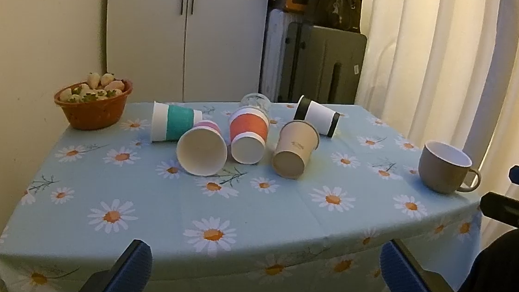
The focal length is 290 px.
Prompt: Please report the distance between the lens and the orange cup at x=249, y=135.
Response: Maybe 44.3 centimeters.

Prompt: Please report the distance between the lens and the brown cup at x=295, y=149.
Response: Maybe 42.5 centimeters.

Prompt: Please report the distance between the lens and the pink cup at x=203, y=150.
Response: Maybe 41.1 centimeters.

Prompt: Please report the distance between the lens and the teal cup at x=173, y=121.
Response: Maybe 47.5 centimeters.

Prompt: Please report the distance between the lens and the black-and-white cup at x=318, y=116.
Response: Maybe 58.3 centimeters.

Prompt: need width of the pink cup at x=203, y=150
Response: The pink cup at x=203, y=150: about 7.6 centimeters.

